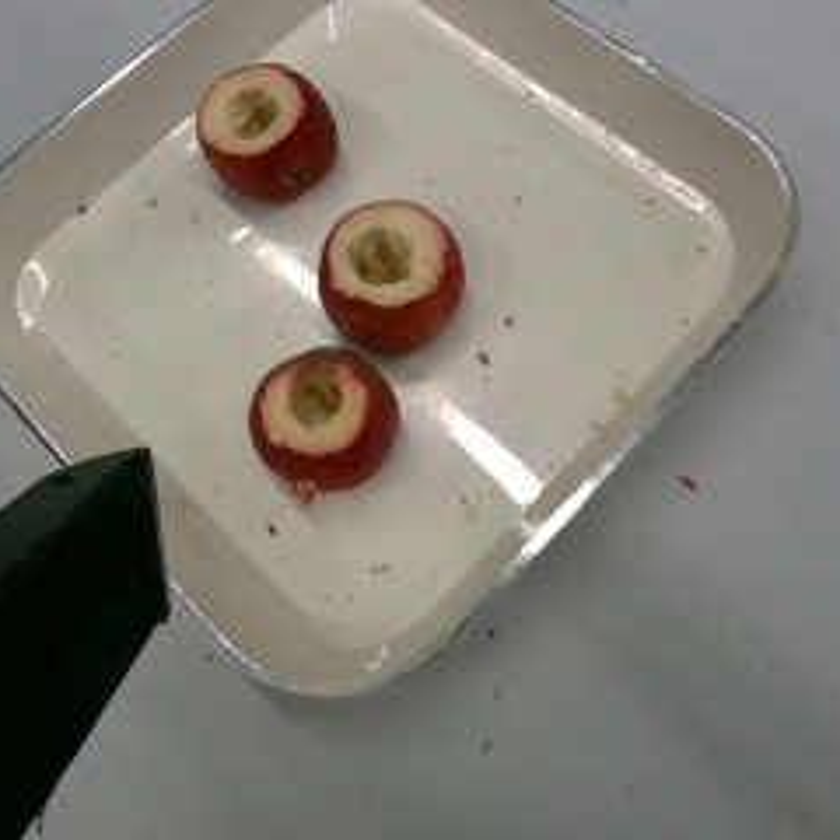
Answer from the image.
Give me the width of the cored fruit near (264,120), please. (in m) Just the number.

0.028

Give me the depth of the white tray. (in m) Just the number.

0.181

